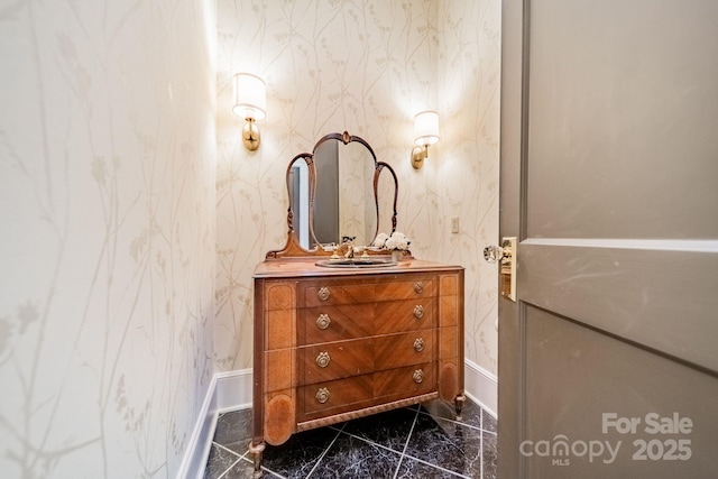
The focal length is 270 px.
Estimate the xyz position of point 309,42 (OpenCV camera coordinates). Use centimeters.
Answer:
(-32, -127, 172)

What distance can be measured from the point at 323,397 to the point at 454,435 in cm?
73

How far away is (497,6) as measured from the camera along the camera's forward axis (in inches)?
59.1

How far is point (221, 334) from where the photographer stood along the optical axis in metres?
1.58

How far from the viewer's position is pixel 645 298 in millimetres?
391

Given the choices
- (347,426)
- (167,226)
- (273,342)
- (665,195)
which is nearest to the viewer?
(665,195)

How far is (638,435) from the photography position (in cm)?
42

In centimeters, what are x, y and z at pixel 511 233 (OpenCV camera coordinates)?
(37, -1, 65)

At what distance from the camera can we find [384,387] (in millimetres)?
1299

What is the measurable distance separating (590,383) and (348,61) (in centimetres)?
203

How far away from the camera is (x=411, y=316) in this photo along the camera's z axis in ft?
4.41

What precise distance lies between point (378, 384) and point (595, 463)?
36.3 inches

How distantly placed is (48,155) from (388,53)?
2.04 m

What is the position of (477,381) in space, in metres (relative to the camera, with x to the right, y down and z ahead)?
(0.73, 0.87, 1.64)

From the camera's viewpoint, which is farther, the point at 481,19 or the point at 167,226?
the point at 481,19

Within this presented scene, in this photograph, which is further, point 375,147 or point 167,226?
point 375,147

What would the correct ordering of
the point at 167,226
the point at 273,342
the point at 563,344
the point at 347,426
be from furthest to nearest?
the point at 347,426
the point at 273,342
the point at 167,226
the point at 563,344

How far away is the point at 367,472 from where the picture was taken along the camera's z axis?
114cm

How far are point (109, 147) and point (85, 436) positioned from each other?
1.63 feet

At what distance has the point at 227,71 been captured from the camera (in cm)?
158

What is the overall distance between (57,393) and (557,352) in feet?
2.78

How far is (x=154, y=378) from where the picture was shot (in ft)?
2.22

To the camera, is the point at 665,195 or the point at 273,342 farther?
the point at 273,342
